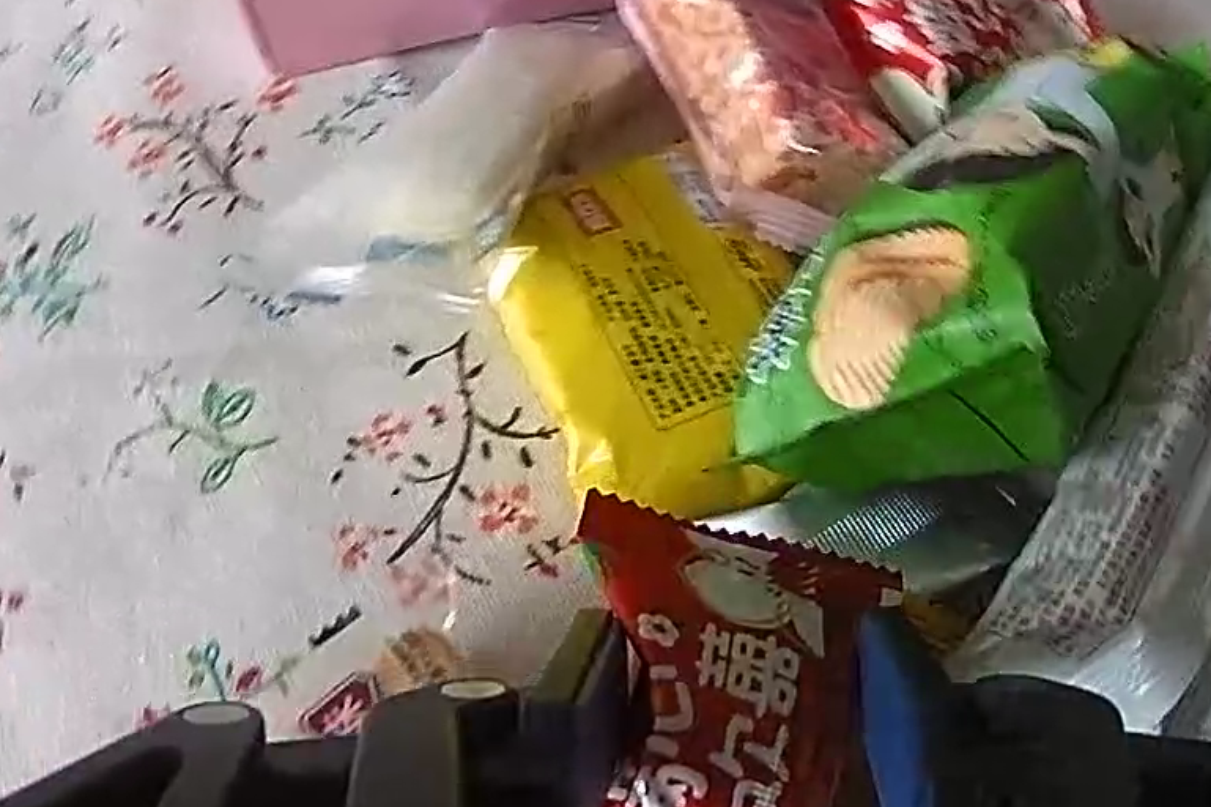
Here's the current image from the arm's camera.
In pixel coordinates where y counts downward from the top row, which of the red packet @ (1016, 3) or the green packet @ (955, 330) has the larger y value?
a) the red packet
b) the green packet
b) the green packet

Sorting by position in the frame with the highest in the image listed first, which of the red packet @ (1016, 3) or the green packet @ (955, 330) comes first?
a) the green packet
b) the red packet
b) the red packet

